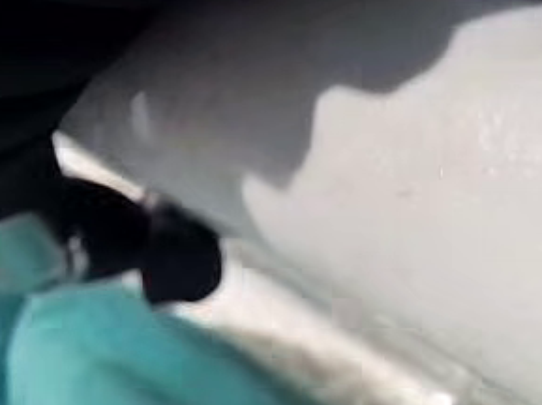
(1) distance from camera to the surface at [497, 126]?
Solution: About 4.3 cm.
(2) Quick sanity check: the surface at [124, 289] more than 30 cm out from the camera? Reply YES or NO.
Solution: NO
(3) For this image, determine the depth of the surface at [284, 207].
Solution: The camera is 6.1 cm from the surface at [284, 207].
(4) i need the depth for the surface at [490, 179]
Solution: The depth is 4.4 cm.
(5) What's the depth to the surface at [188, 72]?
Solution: Estimated at 6.9 cm.
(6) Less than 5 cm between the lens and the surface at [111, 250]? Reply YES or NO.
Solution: NO
